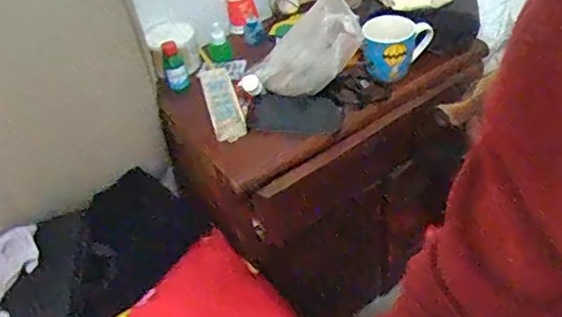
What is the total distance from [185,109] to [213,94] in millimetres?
55

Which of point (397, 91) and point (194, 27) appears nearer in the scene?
point (397, 91)

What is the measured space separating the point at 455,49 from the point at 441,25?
0.180 ft

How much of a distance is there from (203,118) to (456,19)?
0.51 meters

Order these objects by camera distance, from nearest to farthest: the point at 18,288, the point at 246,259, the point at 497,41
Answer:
1. the point at 18,288
2. the point at 246,259
3. the point at 497,41

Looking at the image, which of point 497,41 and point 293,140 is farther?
point 497,41

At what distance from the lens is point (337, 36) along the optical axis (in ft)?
2.97

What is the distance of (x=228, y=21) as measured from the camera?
43.74 inches

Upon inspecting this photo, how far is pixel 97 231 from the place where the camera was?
92.8 cm

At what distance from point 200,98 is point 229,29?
205 millimetres

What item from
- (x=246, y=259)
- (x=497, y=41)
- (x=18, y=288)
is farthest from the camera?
(x=497, y=41)

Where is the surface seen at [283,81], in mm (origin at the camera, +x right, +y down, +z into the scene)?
(4, -130, 938)

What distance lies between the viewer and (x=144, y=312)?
0.83 meters

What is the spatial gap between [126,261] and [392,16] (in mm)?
639

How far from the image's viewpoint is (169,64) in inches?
38.63

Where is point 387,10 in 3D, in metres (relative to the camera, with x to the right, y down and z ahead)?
(0.194, -0.272, 1.011)

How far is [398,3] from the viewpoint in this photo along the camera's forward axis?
1.03 meters

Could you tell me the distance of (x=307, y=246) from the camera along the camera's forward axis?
1.02 m

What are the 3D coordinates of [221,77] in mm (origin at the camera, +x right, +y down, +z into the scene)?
(-110, -150, 1024)

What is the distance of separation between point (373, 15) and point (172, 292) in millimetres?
592

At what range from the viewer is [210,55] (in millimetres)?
1085

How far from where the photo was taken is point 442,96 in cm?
101.6

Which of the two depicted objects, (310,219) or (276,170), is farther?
(310,219)
